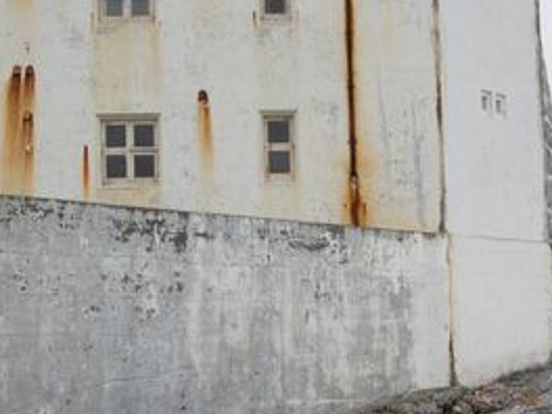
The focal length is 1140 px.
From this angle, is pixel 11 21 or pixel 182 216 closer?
pixel 182 216

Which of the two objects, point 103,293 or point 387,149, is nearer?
point 103,293

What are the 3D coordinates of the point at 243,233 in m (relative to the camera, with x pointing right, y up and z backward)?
(-0.42, -0.35, -15.02)

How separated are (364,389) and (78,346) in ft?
15.2

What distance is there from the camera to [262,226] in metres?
15.3

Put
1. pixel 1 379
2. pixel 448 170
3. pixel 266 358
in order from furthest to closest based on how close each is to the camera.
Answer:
pixel 448 170, pixel 266 358, pixel 1 379

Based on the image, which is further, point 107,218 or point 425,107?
point 425,107

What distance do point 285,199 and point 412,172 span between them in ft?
7.12

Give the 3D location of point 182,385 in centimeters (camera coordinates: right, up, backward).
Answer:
(-115, -222, -1414)

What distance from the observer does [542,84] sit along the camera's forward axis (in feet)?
69.8

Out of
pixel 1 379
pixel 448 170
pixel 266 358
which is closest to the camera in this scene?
pixel 1 379

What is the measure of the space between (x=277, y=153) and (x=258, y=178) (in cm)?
59

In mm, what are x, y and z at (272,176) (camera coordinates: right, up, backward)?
(-46, 502, -19126)

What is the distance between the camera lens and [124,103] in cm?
1909

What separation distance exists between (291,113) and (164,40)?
2.44 metres

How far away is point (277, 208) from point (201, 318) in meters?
4.78

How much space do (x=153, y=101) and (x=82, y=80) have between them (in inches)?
47.2

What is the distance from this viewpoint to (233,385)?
14659 millimetres

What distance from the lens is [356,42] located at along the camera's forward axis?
19.4 m

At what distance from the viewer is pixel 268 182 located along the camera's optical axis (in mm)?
19062

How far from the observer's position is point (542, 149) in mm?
20846

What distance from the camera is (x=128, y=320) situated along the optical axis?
1373 centimetres

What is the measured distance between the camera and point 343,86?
19294mm
